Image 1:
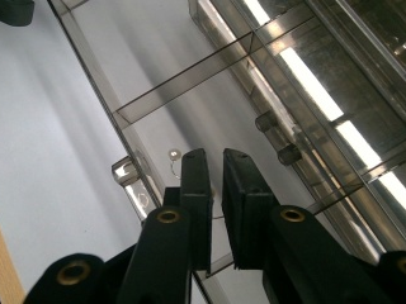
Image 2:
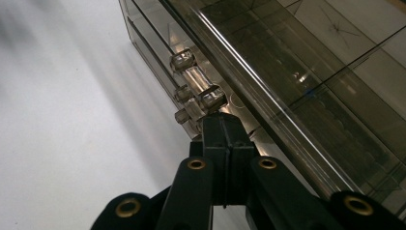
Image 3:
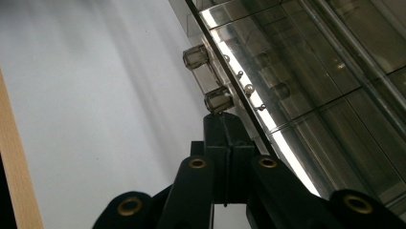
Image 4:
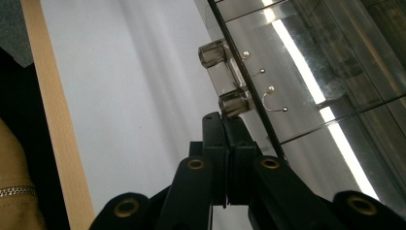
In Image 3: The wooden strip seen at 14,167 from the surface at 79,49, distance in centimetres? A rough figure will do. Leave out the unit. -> 12
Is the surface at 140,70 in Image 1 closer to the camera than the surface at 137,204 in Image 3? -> no
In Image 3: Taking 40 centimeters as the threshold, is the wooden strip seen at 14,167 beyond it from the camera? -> no
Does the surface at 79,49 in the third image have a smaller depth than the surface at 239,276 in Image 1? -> no
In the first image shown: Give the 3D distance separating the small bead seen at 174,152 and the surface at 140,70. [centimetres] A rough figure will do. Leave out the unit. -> 7
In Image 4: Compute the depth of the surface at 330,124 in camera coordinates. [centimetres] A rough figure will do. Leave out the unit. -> 17
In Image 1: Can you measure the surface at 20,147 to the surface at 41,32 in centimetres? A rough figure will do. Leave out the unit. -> 9
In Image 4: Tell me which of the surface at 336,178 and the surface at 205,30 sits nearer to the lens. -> surface at 336,178
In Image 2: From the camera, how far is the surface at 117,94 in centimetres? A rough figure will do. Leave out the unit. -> 19
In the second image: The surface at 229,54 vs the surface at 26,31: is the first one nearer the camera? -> yes
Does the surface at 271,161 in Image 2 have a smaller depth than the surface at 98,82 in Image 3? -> yes
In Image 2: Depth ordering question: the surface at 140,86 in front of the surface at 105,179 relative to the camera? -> no
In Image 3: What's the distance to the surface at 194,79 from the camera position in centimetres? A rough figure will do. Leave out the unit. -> 20
